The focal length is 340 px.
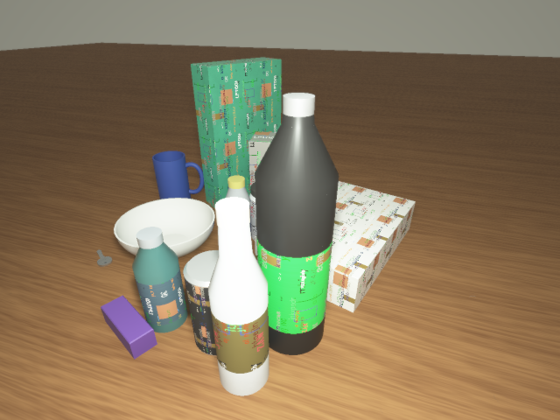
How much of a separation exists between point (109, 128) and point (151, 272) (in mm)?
1097

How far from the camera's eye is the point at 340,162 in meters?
1.012

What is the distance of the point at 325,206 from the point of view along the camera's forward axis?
0.337 meters

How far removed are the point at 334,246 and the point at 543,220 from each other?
517 millimetres

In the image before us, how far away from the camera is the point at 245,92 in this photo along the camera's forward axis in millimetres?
680

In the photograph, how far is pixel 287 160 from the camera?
1.046ft

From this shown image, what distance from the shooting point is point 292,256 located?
1.167ft

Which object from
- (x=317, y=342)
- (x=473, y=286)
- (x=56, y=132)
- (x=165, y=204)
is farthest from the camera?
(x=56, y=132)

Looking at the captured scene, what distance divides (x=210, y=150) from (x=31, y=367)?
449mm

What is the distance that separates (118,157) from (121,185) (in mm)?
210

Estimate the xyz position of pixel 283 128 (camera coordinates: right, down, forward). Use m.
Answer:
(0.003, -0.078, 0.324)

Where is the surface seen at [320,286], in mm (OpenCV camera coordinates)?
(47, 88, 392)

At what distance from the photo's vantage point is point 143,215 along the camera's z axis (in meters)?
0.663

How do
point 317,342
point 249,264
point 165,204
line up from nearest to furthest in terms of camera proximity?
point 249,264, point 317,342, point 165,204

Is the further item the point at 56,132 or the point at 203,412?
the point at 56,132

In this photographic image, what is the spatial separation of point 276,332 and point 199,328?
93 mm

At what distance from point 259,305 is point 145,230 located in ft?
0.606

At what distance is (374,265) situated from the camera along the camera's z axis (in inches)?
20.42

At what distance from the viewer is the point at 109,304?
18.38 inches

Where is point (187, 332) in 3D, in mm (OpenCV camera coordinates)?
(-126, 168, 463)

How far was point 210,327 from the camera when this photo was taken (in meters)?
0.402

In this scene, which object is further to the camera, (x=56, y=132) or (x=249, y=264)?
(x=56, y=132)
